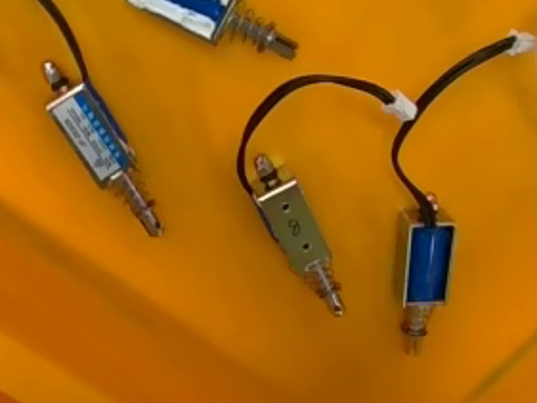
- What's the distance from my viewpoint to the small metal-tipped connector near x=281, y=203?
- about 232 mm
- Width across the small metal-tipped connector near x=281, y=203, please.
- about 13 mm
